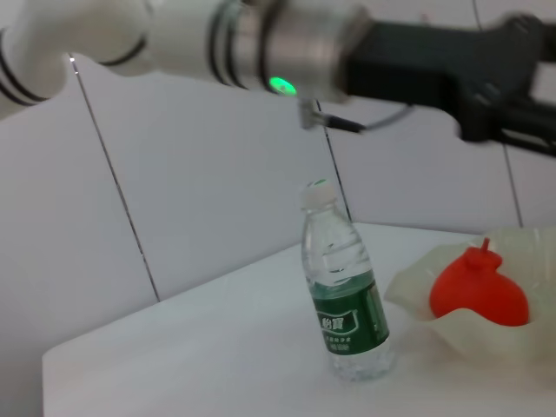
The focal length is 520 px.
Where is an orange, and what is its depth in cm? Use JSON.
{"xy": [478, 291], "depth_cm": 46.9}
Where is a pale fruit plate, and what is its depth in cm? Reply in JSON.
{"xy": [460, 340], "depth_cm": 42.9}
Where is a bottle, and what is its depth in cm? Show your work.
Location: (345, 296)
Edges: (313, 182), (368, 378)
Size in the image = sqrt((368 - 313)^2 + (378 - 182)^2) = 204 px
Real size ≈ 17.9 cm
Distance = focal length * real size / size in the image = 520 * 17.9 / 204 = 45.6 cm
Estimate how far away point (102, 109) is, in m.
0.860
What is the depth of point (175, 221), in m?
0.924
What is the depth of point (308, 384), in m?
0.491
